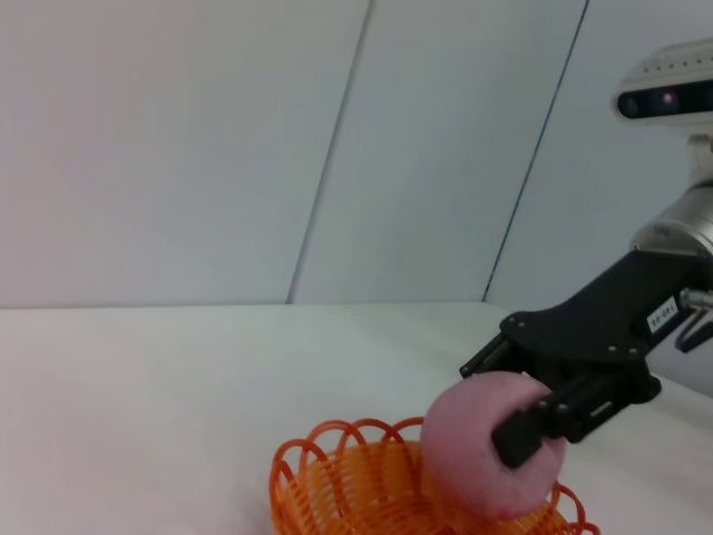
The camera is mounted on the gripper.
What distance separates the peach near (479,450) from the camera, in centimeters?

The range from the camera to the peach near (479,450) is 28.0cm.

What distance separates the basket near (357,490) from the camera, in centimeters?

The range from the camera to the basket near (357,490) is 31.7cm.

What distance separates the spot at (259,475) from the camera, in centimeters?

The range from the camera to the spot at (259,475) is 34.3cm.

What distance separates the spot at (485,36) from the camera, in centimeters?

The range from the camera to the spot at (485,36) is 70.3cm.

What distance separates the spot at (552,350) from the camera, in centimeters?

The range from the camera to the spot at (552,350) is 31.3cm.

